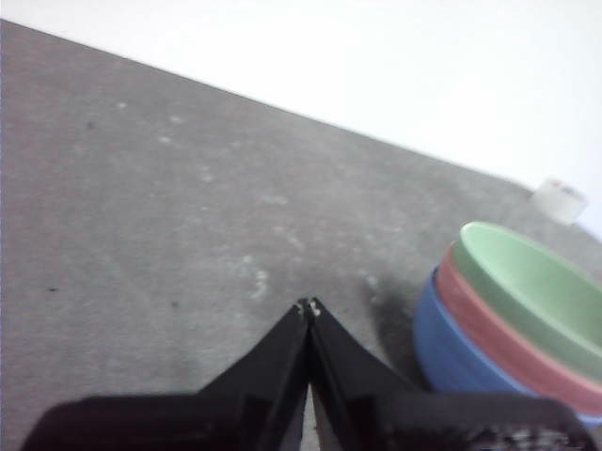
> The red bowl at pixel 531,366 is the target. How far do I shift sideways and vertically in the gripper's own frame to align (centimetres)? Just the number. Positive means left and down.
-12.6, 8.7
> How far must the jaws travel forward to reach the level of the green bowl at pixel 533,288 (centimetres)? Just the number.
21.1
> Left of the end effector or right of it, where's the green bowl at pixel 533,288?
right
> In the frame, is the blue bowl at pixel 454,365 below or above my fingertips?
Below
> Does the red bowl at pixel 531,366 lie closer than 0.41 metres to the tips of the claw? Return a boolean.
True
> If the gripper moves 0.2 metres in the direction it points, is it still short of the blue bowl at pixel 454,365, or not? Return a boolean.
False
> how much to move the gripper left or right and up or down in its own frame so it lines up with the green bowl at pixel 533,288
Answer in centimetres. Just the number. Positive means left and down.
-19.3, 10.8
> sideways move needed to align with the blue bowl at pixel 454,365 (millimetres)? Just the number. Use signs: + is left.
-94
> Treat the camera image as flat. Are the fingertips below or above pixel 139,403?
Above
